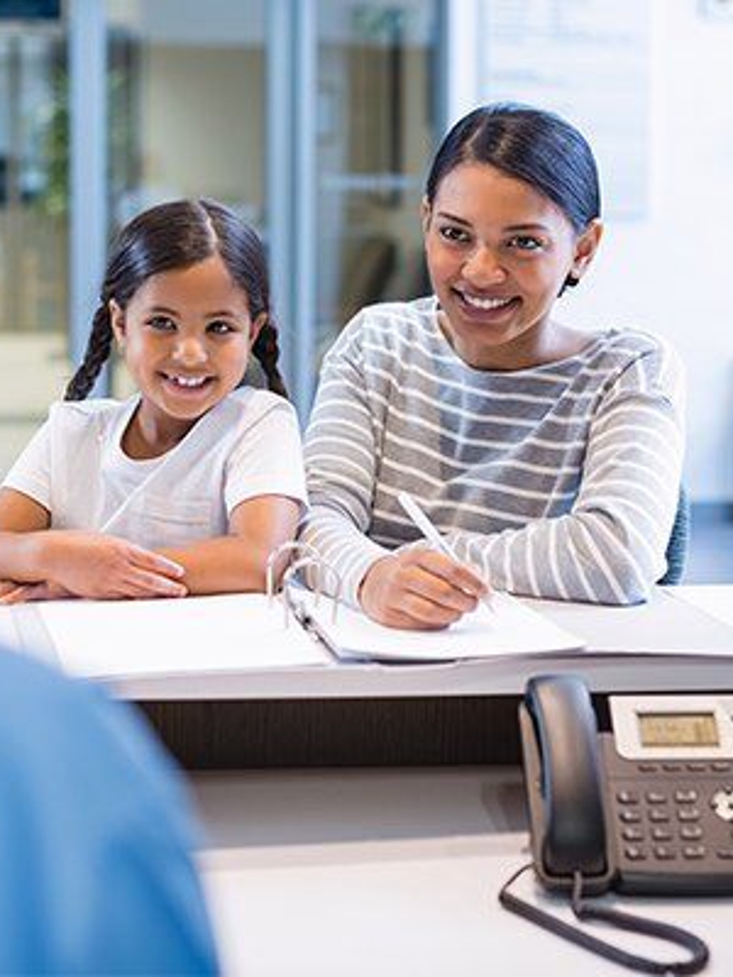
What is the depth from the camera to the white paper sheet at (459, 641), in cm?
212.4
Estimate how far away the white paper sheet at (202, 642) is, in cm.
213.8
